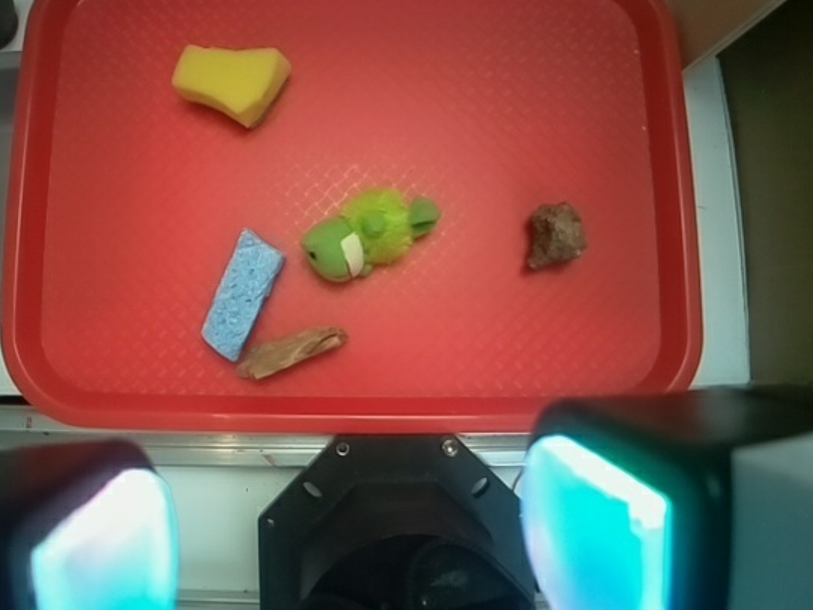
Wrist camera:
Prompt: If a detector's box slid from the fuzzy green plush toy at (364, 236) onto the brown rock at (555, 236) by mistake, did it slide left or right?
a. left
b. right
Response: b. right

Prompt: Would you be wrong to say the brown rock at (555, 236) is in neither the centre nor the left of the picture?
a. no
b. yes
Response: a. no

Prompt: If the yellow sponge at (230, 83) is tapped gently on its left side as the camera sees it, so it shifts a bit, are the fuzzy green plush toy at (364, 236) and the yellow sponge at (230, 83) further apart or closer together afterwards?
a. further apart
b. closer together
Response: b. closer together

